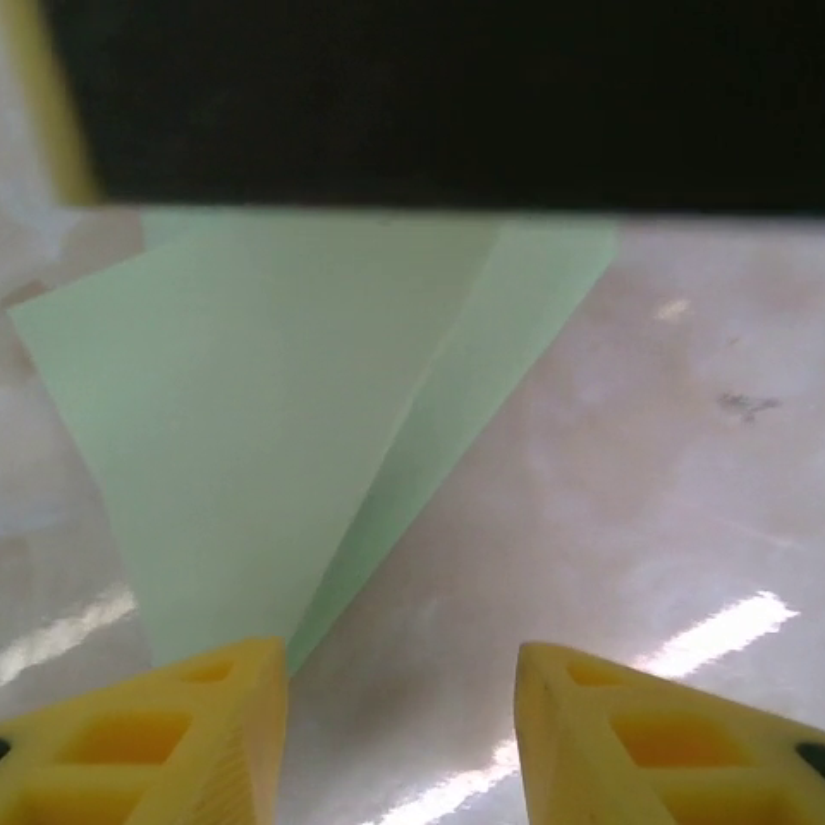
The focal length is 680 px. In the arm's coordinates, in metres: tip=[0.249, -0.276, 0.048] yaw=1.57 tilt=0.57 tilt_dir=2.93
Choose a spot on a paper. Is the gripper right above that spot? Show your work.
Paper: at (231, 373)
Going straight down, the gripper lands at: (378, 615)
Error right in the image ≈ -0.029 m
Error up in the image ≈ 0.046 m
Image right, in the arm's axes = (cos(yaw), sin(yaw)) = (cos(1.57), sin(1.57)) = (0.001, 1.000)
Image up, in the arm's axes = (-sin(yaw), cos(yaw)) = (-1.000, 0.001)
Move = error right × image right + error up × image up = -0.029 × (0.001, 1.000) + 0.046 × (-1.000, 0.001) = (-0.046, -0.029) m
Target = tip + move = (0.249, -0.276) + (-0.046, -0.029) = (0.203, -0.305) m
Length of the move = √((-0.046)² + (-0.029)²) = 0.054 m
Lined up (within 0.02 m)? 0.054 ≥ 0.02, so no
